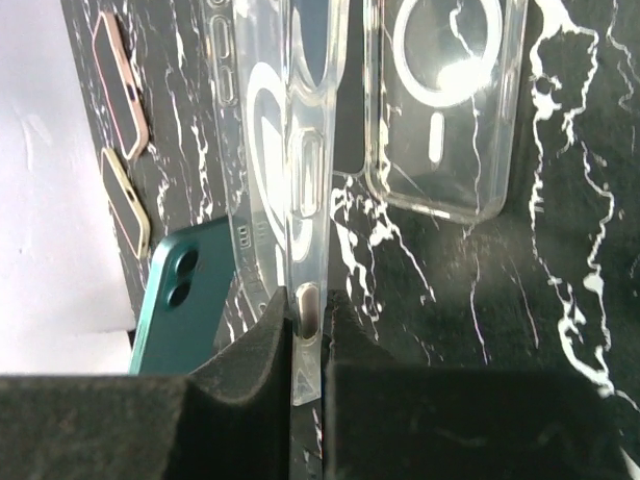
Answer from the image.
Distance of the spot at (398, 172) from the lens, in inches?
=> ~9.0 in
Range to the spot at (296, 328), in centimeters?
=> ~11.6 cm
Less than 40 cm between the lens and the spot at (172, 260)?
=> yes
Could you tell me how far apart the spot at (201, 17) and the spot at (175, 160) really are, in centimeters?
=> ~15.1 cm
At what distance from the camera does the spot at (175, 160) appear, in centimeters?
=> ~46.0 cm
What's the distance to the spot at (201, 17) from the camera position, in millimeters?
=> ~354 mm
